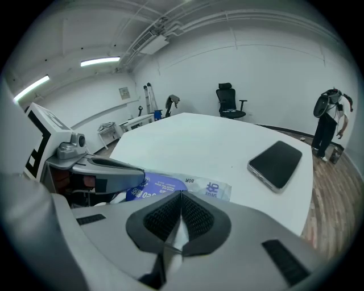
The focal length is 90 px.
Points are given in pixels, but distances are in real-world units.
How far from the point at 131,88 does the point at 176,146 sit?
450.7 cm

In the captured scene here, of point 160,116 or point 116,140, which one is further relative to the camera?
point 116,140

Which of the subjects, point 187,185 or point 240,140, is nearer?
point 187,185

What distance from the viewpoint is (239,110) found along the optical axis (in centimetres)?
190.5

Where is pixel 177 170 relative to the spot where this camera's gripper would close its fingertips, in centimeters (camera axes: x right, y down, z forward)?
(-0.4, -0.5, 7.6)

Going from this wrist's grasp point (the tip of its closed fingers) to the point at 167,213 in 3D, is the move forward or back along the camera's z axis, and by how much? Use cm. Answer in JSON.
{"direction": "back", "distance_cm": 2.1}

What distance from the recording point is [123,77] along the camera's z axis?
2.633 metres

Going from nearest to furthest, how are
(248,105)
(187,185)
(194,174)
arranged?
1. (187,185)
2. (194,174)
3. (248,105)

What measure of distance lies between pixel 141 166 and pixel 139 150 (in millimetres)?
107

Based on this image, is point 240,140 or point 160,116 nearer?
point 240,140

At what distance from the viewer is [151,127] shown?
1.857ft

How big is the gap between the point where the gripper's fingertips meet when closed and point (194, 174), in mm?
64

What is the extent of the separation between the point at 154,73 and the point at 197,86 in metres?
1.755

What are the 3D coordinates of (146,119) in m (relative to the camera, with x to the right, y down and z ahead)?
(-0.668, -0.534, 1.490)

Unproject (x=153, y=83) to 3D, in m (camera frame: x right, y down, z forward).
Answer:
(-1.094, -2.485, 2.762)

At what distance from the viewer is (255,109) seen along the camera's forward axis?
166.3 centimetres

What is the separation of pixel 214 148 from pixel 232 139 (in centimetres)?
7.4

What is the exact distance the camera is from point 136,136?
466mm

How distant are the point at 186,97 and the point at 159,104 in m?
1.262

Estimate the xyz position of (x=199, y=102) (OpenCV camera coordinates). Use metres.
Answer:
(0.514, -1.395, 2.378)

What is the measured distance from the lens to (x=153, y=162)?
0.224 metres

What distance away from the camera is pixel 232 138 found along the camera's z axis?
24.1cm

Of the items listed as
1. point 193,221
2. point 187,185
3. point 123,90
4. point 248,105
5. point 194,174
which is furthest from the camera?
point 123,90

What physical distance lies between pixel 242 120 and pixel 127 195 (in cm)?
269.8

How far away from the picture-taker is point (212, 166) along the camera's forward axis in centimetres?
16.9

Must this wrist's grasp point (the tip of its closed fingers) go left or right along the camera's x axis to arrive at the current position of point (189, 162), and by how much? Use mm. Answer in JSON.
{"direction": "right", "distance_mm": 23}

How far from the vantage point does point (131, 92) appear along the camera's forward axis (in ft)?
10.247
